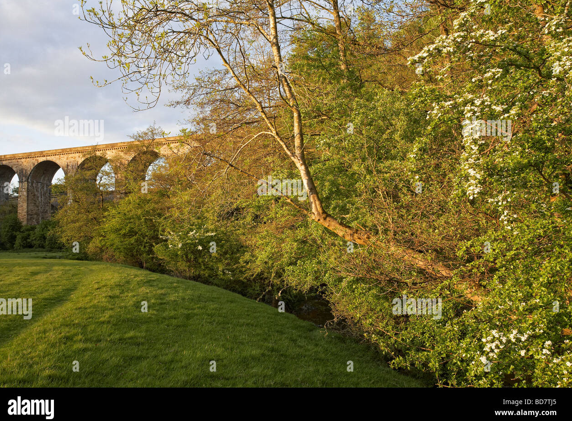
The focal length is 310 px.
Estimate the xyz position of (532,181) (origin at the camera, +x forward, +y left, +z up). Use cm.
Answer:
(396, -308, 36)

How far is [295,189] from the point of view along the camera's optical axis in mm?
7998

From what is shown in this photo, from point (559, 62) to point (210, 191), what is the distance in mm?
7026

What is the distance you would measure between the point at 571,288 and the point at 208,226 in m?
9.50

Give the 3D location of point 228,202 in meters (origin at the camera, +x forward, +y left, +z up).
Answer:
(7.74, 1.43, 0.19)

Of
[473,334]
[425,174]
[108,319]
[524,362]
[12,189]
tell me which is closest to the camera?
[524,362]

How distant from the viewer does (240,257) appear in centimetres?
1319

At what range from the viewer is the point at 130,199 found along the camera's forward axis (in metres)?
19.7

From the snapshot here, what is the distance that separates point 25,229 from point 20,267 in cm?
2971

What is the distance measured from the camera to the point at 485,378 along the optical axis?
409cm

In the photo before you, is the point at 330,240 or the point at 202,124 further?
the point at 202,124

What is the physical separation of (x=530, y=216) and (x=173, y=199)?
8.28 meters

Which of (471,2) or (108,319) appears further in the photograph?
(108,319)

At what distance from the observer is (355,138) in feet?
23.8

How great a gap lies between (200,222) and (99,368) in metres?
10.0

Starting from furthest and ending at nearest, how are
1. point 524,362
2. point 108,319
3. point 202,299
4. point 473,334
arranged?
point 202,299
point 108,319
point 473,334
point 524,362

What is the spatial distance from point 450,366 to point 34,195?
5306 cm

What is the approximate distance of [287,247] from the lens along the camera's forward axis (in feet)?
28.0

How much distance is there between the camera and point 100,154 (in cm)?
3441

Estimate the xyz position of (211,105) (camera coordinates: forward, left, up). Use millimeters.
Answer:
(9937, 2376, 3354)

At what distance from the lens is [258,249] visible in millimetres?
10056

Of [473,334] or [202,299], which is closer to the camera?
[473,334]

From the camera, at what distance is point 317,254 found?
27.1ft
